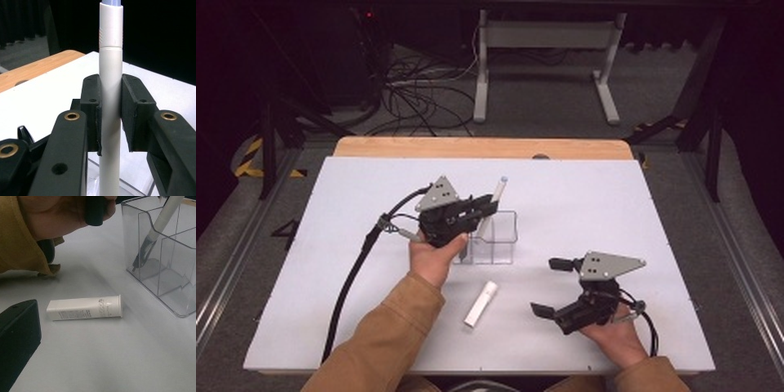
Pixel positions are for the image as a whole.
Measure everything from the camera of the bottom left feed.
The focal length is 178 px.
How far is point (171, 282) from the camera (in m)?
0.188
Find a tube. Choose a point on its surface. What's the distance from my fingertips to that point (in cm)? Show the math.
Where the fingertips would meet: pixel (120, 304), depth ≈ 11.2 cm
Tube: pixel (84, 308), depth ≈ 20.3 cm
Forward = object depth - fingertip depth = 20.3 - 11.2 = 9.1 cm
Right of the fingertips ≈ -3.3 cm
Down from the fingertips ≈ 1.0 cm
Straight-line distance = √(forward² + right² + down²) = √(9.1² + (-3.3)² + 1.0²) = 9.7 cm
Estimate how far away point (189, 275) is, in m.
0.163
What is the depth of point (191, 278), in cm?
16.5
